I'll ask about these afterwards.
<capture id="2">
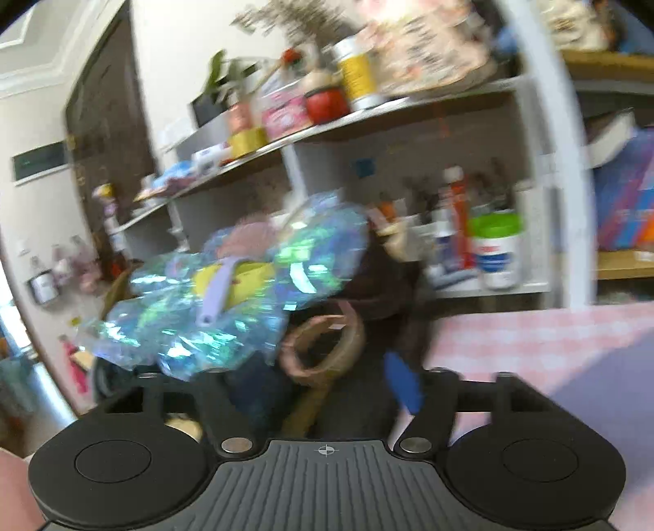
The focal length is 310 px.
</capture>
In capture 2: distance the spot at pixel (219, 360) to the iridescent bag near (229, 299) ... 10 cm.
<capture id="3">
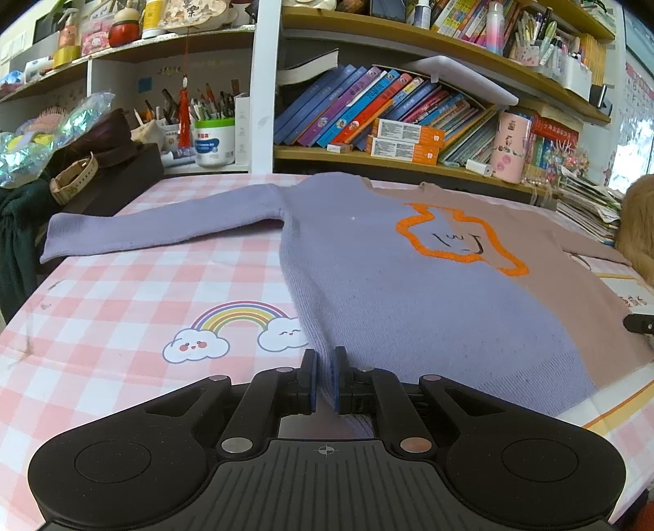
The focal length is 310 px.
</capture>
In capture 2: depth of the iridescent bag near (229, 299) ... 31 cm.
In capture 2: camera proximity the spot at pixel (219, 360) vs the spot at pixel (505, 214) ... The spot at pixel (219, 360).
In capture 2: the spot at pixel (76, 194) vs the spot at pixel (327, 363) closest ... The spot at pixel (327, 363).
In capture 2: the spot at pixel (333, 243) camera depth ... 27 cm.
